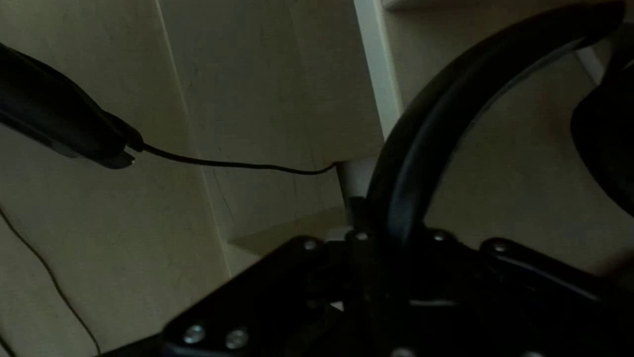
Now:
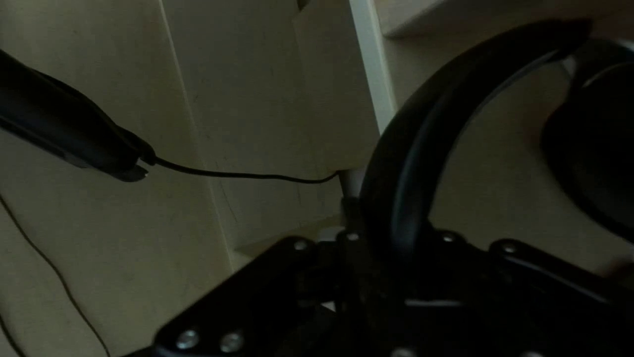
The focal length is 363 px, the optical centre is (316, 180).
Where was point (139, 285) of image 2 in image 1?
[130, 278]
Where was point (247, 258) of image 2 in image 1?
[245, 251]
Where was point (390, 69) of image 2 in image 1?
[391, 44]
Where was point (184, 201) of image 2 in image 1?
[177, 192]
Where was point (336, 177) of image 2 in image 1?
[333, 169]
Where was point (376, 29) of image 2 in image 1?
[376, 0]
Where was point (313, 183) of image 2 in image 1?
[310, 175]
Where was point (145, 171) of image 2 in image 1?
[132, 158]
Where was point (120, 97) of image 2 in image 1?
[111, 84]
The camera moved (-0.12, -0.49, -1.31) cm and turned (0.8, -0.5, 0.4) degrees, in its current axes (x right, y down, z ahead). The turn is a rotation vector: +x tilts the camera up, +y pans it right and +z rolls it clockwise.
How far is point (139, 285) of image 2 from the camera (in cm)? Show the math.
In image 1: (130, 278)
Lens distortion: small
Without the rotation = (130, 278) rotated by (-0.8, 0.5, -0.4) degrees = (134, 284)
Parallax in x = 134 − 139 = -5 px, too small to triangulate
Depth by eye ≈ 57.4 cm
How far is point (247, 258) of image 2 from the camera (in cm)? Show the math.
In image 1: (245, 251)
Lens distortion: small
Without the rotation = (245, 251) rotated by (-0.8, 0.5, -0.4) degrees = (249, 257)
Parallax in x = 249 − 247 = 2 px, too small to triangulate
Depth by eye ≈ 61.9 cm
